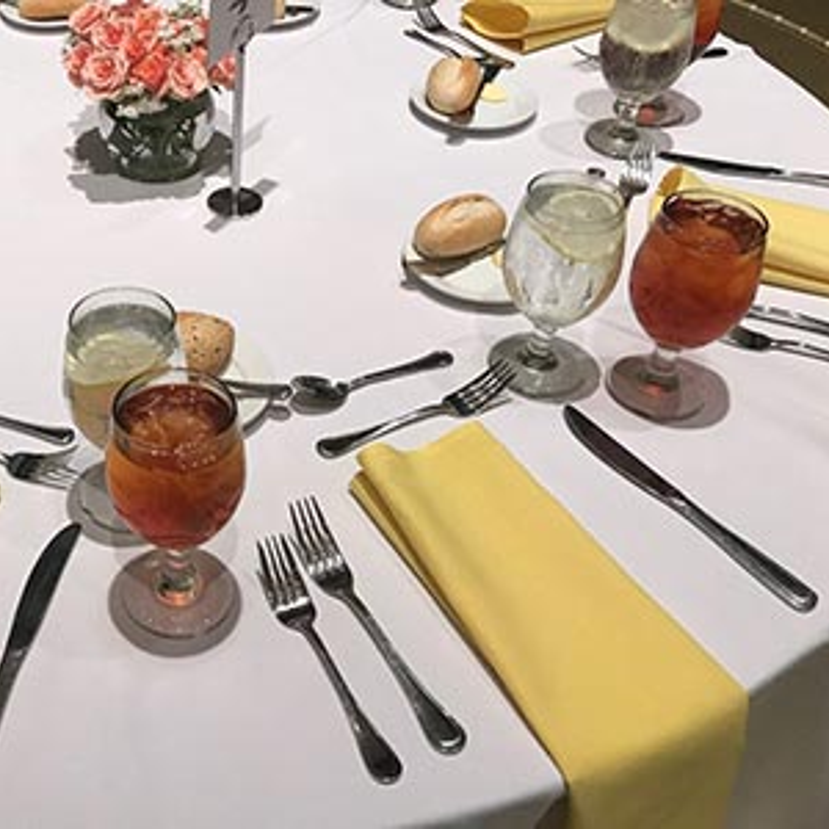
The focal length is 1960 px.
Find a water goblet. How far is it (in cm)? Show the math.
Pixel: (175, 498)
Endpoints: (172, 368), (180, 639)
Size in pixels = √((180 − 172)² + (639 − 368)²) = 271 px
Real size ≈ 15.9 cm
Distance from the camera = focal length × real size / size in pixels = 1960 × 15.9 / 271 = 115.0 cm
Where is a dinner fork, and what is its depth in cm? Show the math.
Pixel: (344, 589)
Endpoints: (291, 504), (457, 753)
Size in pixels = √((457 − 291)² + (753 − 504)²) = 299 px
Real size ≈ 18.1 cm
Distance from the camera = focal length × real size / size in pixels = 1960 × 18.1 / 299 = 118.6 cm
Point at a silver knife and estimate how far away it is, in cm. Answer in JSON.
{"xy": [4, 675], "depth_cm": 113.0}
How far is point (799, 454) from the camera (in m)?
1.262
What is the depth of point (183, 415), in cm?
116.8
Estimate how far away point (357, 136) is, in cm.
166.1
